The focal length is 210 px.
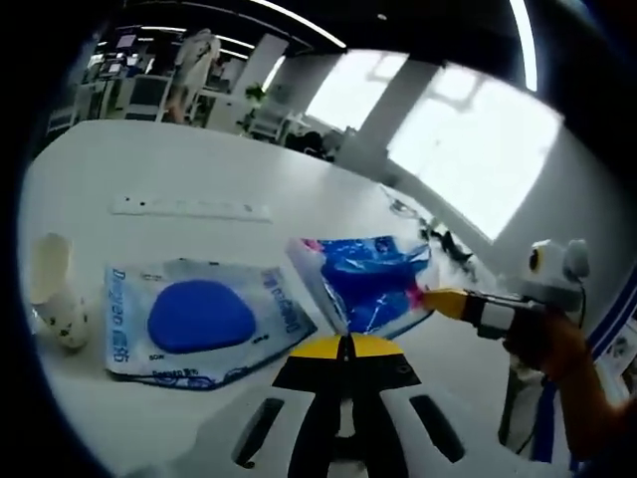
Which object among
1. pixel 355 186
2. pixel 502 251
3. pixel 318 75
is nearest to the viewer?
pixel 355 186

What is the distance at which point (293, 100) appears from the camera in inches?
152.91

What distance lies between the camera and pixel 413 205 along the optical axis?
138.0cm

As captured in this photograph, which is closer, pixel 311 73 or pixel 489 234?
pixel 489 234

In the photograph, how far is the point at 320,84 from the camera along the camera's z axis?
330.7 centimetres

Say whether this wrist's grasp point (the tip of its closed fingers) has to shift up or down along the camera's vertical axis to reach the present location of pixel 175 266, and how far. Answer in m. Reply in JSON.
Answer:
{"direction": "up", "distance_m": 0.028}

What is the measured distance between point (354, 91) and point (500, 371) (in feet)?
12.412

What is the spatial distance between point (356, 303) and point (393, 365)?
0.233 ft

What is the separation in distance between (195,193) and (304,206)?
251 millimetres

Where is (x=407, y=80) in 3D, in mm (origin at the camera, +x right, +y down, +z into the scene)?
(944, -2303, 2162)

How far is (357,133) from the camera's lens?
4.029ft

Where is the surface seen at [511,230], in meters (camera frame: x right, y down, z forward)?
(1.658, -0.145, 1.545)

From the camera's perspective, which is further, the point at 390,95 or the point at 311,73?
the point at 311,73

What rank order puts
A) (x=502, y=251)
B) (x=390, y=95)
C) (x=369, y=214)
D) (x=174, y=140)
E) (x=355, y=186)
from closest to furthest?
(x=174, y=140) < (x=369, y=214) < (x=355, y=186) < (x=502, y=251) < (x=390, y=95)

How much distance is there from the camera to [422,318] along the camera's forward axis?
0.665 ft

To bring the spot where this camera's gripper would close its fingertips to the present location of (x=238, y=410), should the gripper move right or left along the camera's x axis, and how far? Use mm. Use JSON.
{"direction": "left", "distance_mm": 30}

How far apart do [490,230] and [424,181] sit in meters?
0.919

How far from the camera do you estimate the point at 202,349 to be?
0.139 metres

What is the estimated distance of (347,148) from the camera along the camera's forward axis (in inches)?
47.99

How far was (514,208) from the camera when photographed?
1.509m

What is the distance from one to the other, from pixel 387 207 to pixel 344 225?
1.510 feet

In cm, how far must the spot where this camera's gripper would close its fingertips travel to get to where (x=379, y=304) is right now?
5.6

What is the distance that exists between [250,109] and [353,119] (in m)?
1.564

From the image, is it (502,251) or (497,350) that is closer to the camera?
(497,350)

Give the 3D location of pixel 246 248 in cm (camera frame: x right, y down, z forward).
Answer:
(-13.3, 0.4, 28.0)

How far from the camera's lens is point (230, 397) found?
12.5 centimetres

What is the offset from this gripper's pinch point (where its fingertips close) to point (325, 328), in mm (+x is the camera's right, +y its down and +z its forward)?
(-14, 51, 121)
